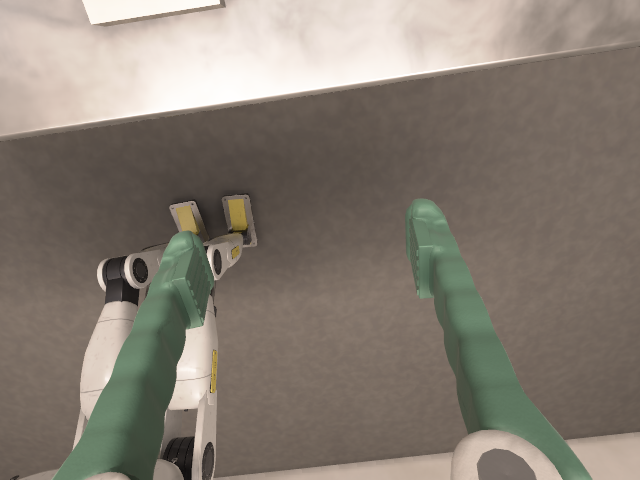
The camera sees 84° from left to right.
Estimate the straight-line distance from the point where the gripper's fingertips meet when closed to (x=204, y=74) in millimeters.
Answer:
282

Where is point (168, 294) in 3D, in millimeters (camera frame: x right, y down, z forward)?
(-58, 21, 136)

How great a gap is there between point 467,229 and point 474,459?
59.81 inches

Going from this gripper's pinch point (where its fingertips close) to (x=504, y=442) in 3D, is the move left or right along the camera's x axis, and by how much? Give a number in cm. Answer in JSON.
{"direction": "right", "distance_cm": 4.1}

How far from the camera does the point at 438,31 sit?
35.5cm

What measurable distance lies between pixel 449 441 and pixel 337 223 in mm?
1585

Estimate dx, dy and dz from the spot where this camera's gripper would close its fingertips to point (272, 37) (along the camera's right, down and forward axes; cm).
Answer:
(-4.0, -20.5, 17.7)

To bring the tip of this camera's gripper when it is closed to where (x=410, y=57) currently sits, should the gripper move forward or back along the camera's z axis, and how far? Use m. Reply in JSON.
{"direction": "forward", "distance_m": 0.189}

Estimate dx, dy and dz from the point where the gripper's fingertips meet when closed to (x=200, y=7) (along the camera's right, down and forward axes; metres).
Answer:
(-0.102, -0.214, 0.146)

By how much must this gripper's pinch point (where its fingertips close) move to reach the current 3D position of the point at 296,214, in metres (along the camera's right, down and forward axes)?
(-0.087, -0.104, 1.238)

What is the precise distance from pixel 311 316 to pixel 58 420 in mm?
1541

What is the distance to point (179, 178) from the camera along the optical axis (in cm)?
133.6

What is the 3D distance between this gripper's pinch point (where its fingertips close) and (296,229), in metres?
1.27

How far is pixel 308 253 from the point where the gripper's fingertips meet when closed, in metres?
1.32

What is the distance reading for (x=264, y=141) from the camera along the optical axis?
1.28 m

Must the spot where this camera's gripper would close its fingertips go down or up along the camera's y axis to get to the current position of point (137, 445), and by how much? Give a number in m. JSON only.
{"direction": "down", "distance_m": 0.048}

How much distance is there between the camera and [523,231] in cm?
147.7

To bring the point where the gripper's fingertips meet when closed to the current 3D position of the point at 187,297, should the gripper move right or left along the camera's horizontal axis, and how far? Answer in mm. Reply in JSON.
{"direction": "left", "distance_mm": 47}

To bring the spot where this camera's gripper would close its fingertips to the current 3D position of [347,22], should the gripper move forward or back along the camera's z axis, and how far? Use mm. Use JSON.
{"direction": "forward", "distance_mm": 173}

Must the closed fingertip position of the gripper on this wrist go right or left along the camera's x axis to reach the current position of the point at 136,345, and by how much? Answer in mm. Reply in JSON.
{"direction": "left", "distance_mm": 50}
